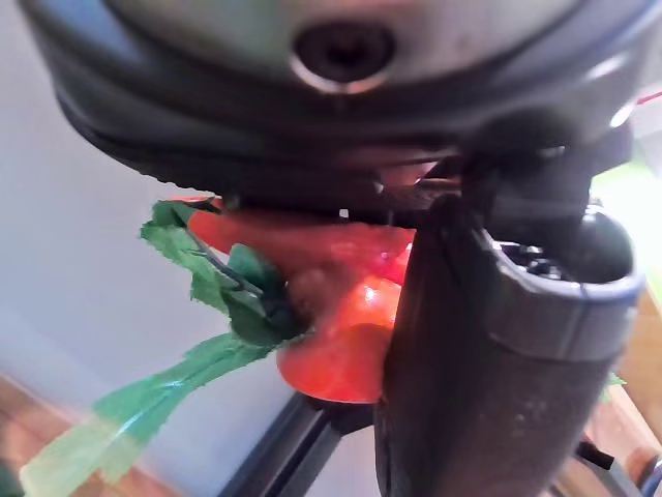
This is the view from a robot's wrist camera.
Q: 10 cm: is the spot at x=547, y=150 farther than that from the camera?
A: nope
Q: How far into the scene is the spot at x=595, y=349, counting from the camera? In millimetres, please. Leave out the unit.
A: 47
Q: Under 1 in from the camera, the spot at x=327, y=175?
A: nope
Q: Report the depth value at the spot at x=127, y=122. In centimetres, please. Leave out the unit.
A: 4.9
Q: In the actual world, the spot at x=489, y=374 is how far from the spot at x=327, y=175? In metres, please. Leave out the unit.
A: 0.045
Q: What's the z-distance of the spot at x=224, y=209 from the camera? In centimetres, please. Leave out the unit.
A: 8.2
